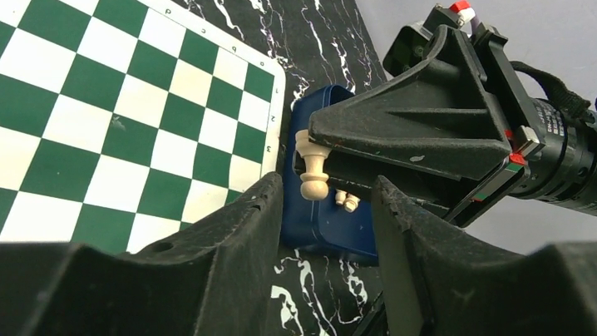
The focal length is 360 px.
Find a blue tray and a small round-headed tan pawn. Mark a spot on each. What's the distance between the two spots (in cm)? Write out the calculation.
Blue tray: at (314, 231), depth ≈ 34.3 cm
Small round-headed tan pawn: at (314, 153), depth ≈ 14.9 cm
Difference across the image ≈ 8.2 cm
Depth difference = 34.3 - 14.9 = 19.4 cm
Total distance = √(difference across the image² + depth difference²) = √(8.2² + 19.4²) = 21.1 cm
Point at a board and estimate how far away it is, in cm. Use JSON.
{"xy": [135, 98], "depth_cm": 30.0}
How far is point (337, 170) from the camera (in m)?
0.161
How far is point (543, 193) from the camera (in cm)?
19.8
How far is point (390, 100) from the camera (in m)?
0.164
